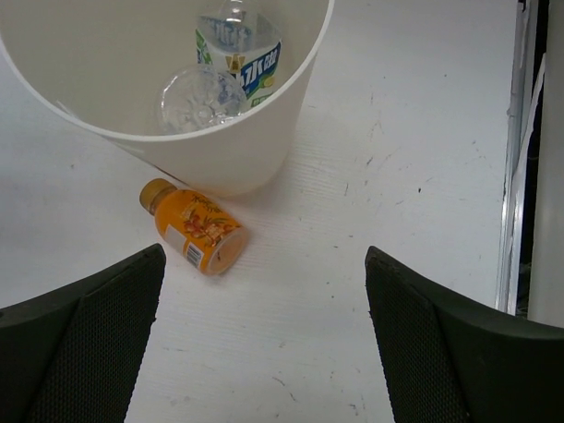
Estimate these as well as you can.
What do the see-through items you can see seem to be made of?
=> They seem to be made of clear plastic.
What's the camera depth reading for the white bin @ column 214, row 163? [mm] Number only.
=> 249
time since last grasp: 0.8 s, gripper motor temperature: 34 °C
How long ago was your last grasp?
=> 0.8 s ago
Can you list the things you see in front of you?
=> I see a round white container with clear plastic items in it, a small orange bottle, a pale scuffed surface, a metallic strip and two dark gripper fingers.
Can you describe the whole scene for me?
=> A small orange bottle with a brownish-orange cap lies on its side on a white, scuffed surface, next to a round white container. Inside the container are a clear plastic bottle with a colourful label and another clear plastic item. My two dark gripper fingers reach in from the bottom, and a metallic strip runs along the right side.
